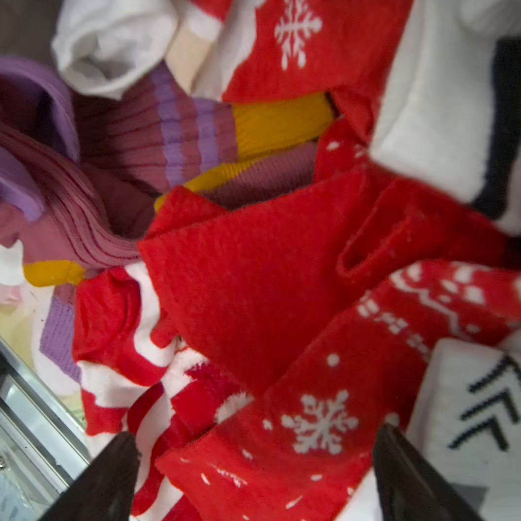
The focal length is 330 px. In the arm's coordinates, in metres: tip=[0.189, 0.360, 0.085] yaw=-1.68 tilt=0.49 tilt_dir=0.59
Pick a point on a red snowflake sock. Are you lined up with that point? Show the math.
Red snowflake sock: pixel (317, 431)
Going straight down, the gripper lands at: (262, 431)
Gap right in the picture ~ 0.017 m
Gap up in the picture ~ 0.002 m
Picture right, in the arm's axes = (cos(yaw), sin(yaw)) = (cos(-1.68), sin(-1.68)) = (-0.109, -0.994)
Picture up, in the arm's axes = (-sin(yaw), cos(yaw)) = (0.994, -0.109)
Move = gap right * picture right + gap up * picture up = 0.017 * (-0.109, -0.994) + 0.002 * (0.994, -0.109) = (0.000, -0.017) m
Target = tip + move = (0.189, 0.360) + (0.000, -0.017) = (0.189, 0.343) m
Distance to move = sqrt(0.000**2 + (-0.017)**2) = 0.017 m
Lined up (within 0.02 m)? 0.017 < 0.02, so yes
